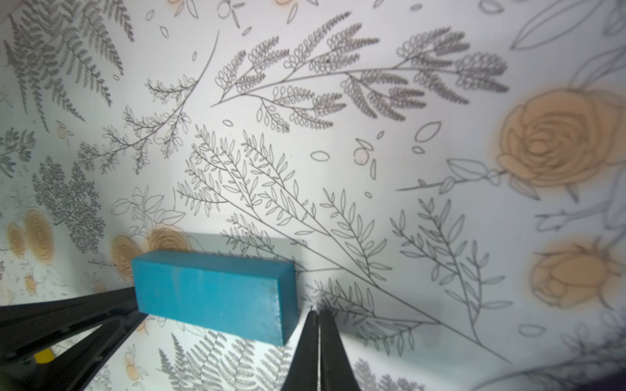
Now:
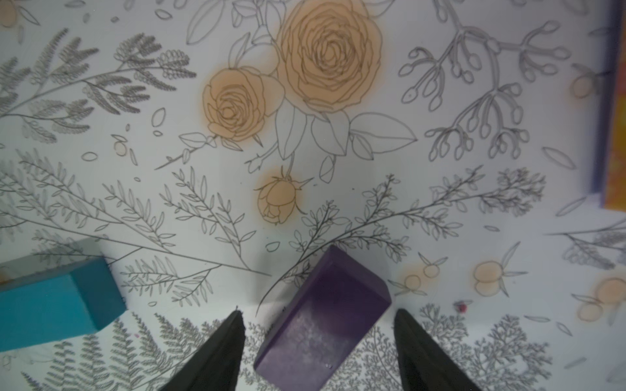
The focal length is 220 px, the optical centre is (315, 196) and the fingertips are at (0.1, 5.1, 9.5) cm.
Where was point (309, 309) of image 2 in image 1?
out of view
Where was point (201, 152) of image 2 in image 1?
[473, 186]
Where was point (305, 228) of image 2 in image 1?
[600, 326]
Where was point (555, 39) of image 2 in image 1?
out of view
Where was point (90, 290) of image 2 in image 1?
[285, 300]
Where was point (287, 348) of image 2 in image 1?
out of view
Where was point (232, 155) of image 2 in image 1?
[519, 201]
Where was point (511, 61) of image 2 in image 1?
out of view
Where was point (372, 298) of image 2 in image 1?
out of view
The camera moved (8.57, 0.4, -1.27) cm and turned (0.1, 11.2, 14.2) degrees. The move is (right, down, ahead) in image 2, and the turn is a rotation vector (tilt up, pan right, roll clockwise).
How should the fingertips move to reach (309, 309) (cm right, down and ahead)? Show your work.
Same point in image 1: out of view, so can't triangulate
Depth: about 8.5 cm
Right of the camera: about -0.3 cm
Down from the camera: about 4.1 cm
Offset = (right, down, depth) - fingertips = (-0.3, 4.1, 8.5) - (0.1, 5.1, 9.5) = (-0.4, -1.0, -1.0) cm
Between the fingers? maybe
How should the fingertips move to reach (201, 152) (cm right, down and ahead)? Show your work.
Same point in image 1: (473, 186)
Lens distortion: small
Corrected for the turn = (473, 186) rotated by (-0.1, -11.2, -14.2) degrees = (409, 158)
Shift in x = 409 - 201 = 208 px
Pixels from centre = 409 - 315 = 94 px
Depth = (focal length * move right - pixels from centre * move ahead) / shift = (220 * 8.57 - 94 * (-1.27)) / 208 = (1885.4 - (-119.38)) / 208 = 2004.78 / 208 = 9.6 cm
Right of the camera = (x - centre x) * depth / focal length = (201 - 315) * 9.6 / 220 = -5.0 cm
Down from the camera = (y - centre y) * depth / focal length = (152 - 196) * 9.6 / 220 = -1.9 cm
Offset = (right, down, depth) - fingertips = (-5.0, -1.9, 9.6) - (0.1, 5.1, 9.5) = (-5.1, -7.0, 0.1) cm
Between the fingers? no
